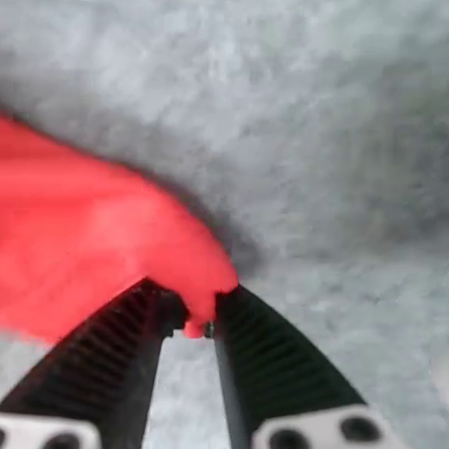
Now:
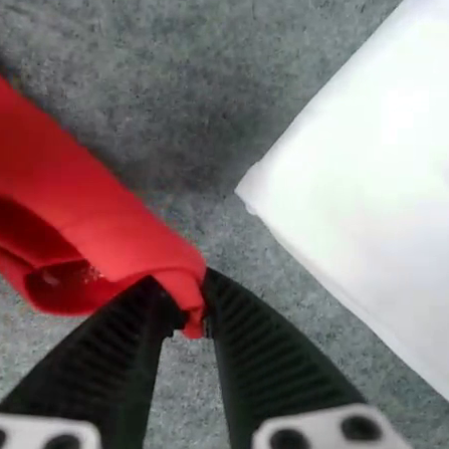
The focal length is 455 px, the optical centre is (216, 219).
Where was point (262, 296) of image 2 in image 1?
[396, 387]
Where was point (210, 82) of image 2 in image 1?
[399, 162]
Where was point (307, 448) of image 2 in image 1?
on the gripper
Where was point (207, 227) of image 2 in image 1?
[343, 326]
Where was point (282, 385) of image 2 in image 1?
on the gripper
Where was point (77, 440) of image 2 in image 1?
on the gripper
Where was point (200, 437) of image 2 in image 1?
out of view
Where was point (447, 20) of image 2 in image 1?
out of view
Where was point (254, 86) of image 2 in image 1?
out of view
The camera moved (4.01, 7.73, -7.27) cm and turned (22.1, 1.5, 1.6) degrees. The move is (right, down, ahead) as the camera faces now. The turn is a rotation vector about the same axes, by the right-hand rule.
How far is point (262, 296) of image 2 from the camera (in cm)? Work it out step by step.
In image 1: (396, 387)
Lens distortion: small
Without the rotation = (396, 387) rotated by (-22.1, -1.5, -1.6) degrees = (436, 623)
Disparity in y = 623 - 296 = 327 px
Pixels from centre = 623 - 219 = 404 px
Depth = (focal length * move down - pixels from centre * move ahead) / disparity = (455 * 7.73 - 404 * (-7.27)) / 327 = (3517.15 - (-2937.08)) / 327 = 6454.23 / 327 = 19.7 cm
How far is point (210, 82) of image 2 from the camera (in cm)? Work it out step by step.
In image 1: (399, 162)
Lens distortion: small
Without the rotation = (399, 162) rotated by (-22.1, -1.5, -1.6) degrees = (390, 335)
Disparity in y = 335 - 82 = 253 px
Pixels from centre = 335 - 219 = 116 px
Depth = (focal length * move down - pixels from centre * move ahead) / disparity = (455 * 7.73 - 116 * (-7.27)) / 253 = (3517.15 - (-843.32)) / 253 = 4360.47 / 253 = 17.2 cm
